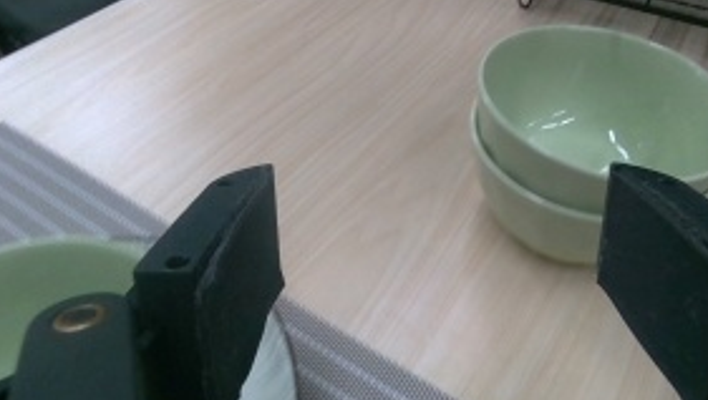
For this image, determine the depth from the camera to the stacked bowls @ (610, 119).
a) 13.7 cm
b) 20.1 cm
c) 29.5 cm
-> c
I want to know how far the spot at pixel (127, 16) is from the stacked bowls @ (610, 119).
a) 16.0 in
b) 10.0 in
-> a
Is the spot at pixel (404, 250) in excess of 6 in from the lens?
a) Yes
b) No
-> a
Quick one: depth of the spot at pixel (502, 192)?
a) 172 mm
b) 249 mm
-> b
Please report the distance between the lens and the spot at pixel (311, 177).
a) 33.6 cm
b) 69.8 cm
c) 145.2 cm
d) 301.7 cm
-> a
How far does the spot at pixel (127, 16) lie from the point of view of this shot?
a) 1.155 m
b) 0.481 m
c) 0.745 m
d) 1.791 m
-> b
